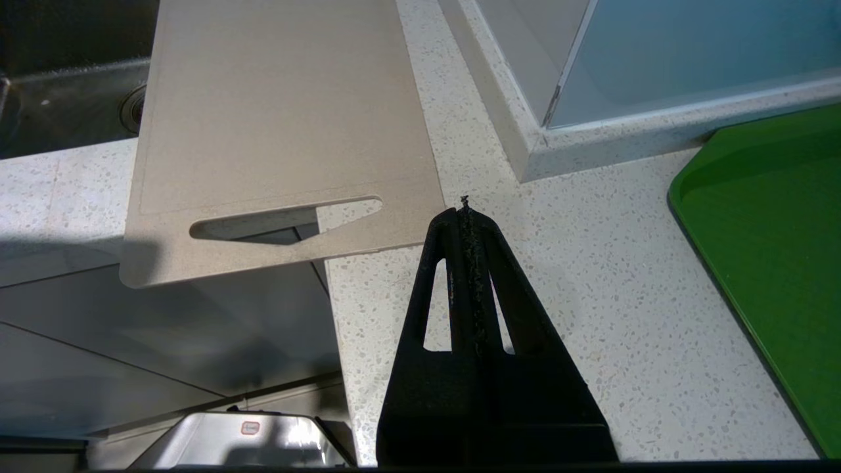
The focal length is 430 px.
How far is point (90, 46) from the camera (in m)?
0.68
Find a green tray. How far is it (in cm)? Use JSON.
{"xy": [754, 192], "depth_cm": 37.7}
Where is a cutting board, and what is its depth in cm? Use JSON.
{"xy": [284, 127], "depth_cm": 38.7}
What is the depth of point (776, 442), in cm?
27.7
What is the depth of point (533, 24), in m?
0.31
